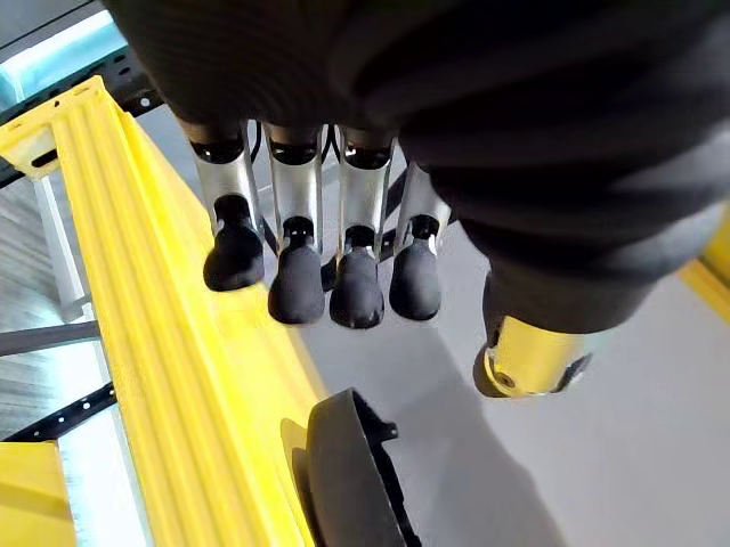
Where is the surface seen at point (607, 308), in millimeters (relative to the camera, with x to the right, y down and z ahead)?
(46, 4, 67)

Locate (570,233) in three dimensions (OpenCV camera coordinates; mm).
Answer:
(32, -9, 56)

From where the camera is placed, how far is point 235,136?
9.8 cm

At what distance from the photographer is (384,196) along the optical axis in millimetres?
129

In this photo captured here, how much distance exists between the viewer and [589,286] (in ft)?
0.202

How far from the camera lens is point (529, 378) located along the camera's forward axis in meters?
0.105

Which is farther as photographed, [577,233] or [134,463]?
[134,463]

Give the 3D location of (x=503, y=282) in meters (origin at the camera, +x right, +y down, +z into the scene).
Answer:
(0.030, -0.001, 0.077)

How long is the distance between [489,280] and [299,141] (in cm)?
7.4

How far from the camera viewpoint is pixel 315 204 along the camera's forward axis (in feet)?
0.439

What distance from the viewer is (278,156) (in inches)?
4.57

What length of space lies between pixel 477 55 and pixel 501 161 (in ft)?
0.051

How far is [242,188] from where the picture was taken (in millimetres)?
117

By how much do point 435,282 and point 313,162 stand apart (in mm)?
62

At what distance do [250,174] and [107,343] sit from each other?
11.9 centimetres

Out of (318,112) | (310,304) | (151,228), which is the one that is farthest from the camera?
(151,228)

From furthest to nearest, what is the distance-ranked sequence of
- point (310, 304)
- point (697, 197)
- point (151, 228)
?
point (151, 228) > point (310, 304) > point (697, 197)

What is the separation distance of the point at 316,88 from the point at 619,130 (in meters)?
0.053

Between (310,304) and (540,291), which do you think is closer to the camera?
(540,291)

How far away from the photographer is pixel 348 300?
4.56 inches

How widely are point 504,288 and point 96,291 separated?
204mm

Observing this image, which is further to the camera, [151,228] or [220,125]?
[151,228]

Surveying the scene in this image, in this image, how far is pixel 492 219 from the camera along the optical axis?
6.3cm
